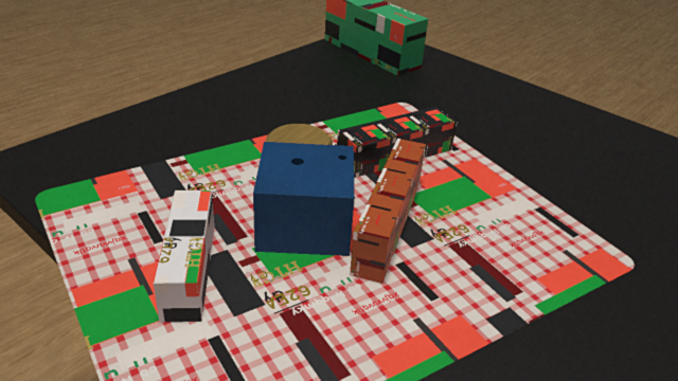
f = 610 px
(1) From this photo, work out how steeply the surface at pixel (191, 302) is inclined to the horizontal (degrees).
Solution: approximately 90 degrees
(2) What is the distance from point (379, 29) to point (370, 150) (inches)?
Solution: approximately 14 inches
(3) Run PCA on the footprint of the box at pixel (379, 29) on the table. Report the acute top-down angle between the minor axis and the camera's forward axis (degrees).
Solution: approximately 49 degrees
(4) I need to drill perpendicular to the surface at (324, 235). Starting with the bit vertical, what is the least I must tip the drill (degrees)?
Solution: approximately 90 degrees
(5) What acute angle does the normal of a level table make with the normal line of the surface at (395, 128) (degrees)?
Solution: approximately 0 degrees
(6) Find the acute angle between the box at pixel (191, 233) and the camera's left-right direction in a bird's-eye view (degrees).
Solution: approximately 85 degrees
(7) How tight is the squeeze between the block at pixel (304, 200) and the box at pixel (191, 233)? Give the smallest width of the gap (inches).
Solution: approximately 2 inches
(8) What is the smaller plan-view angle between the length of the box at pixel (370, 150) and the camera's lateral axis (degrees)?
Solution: approximately 30 degrees
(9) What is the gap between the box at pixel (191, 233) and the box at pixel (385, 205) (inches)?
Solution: approximately 6 inches
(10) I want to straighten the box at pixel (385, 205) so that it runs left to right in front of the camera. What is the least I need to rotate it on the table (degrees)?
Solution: approximately 73 degrees
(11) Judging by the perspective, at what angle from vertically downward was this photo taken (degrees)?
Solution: approximately 55 degrees
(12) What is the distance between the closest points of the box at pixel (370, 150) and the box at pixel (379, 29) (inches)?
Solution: approximately 8 inches
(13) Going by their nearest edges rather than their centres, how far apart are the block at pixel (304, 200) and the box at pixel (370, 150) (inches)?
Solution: approximately 2 inches
